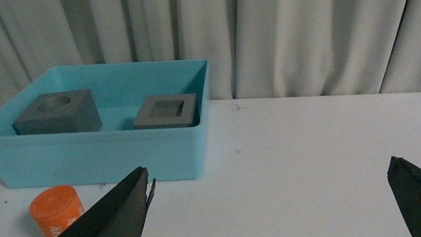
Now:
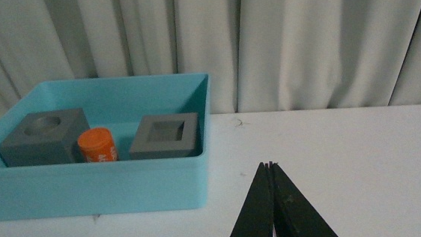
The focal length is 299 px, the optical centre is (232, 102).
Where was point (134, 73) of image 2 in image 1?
[138, 60]
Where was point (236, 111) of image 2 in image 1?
[234, 97]
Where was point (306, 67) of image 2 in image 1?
[299, 55]
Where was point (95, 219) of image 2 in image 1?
[101, 187]
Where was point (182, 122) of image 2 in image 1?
[182, 101]
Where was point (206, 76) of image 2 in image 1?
[205, 62]
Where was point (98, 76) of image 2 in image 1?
[105, 62]
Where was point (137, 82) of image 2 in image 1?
[141, 67]
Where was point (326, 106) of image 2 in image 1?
[319, 93]
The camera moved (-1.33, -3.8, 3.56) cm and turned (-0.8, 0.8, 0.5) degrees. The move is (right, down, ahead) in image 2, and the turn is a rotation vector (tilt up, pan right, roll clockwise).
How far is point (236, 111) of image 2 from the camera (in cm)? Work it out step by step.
Match in image 1: (234, 97)
Lens distortion: small
Without the rotation = (234, 97) rotated by (0.8, -0.8, -0.5) degrees = (230, 93)
Parallax in y = 93 − 111 = -18 px
Pixels from centre = 93 − 102 = -9 px
Depth = (focal length × move down − pixels from centre × move ahead) / parallax = (299 × (-3.8) − (-9) × 3.56) / (-18) = (-1136.2 − (-32.04)) / (-18) = -1104.16 / (-18) = 61.3 cm
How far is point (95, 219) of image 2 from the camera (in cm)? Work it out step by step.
Match in image 1: (101, 187)
Lens distortion: small
Without the rotation = (101, 187) rotated by (0.8, -0.8, -0.5) degrees = (97, 184)
Parallax in y = 184 − 219 = -35 px
Pixels from centre = 184 − 102 = 82 px
Depth = (focal length × move down − pixels from centre × move ahead) / parallax = (299 × (-3.8) − 82 × 3.56) / (-35) = (-1136.2 − 291.92) / (-35) = -1428.12 / (-35) = 40.8 cm
